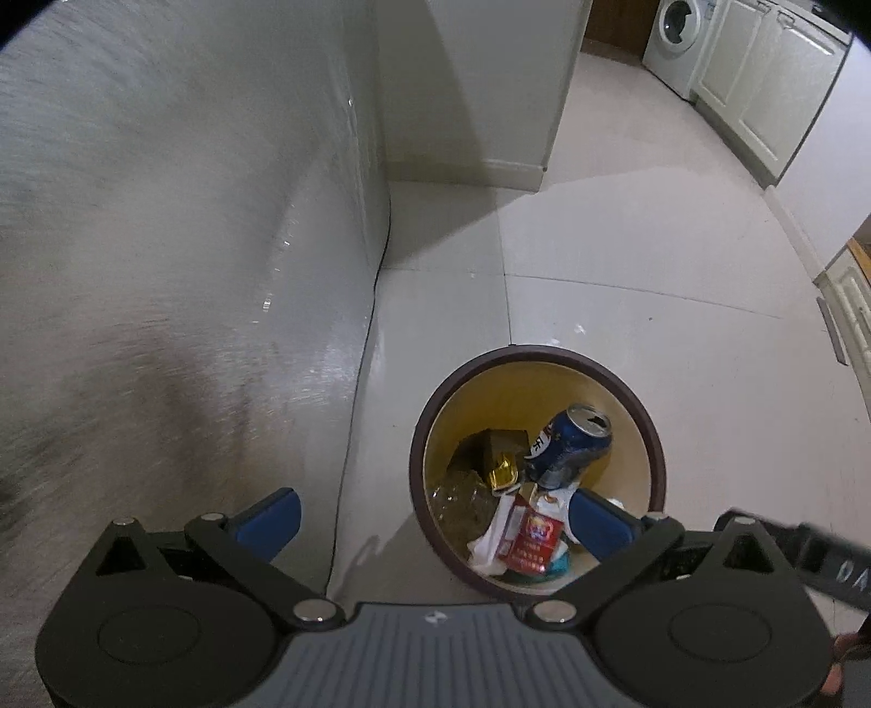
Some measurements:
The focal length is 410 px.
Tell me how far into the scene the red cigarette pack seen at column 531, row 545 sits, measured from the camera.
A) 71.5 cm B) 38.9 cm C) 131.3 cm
B
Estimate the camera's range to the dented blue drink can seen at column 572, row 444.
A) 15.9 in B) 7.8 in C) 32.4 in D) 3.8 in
A
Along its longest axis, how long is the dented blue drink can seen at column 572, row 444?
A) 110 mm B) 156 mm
A
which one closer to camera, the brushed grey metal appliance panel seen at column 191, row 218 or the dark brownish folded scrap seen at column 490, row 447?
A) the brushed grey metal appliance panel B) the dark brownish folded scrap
A
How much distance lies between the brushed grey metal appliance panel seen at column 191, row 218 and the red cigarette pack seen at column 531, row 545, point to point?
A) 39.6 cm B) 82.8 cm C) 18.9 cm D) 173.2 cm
A
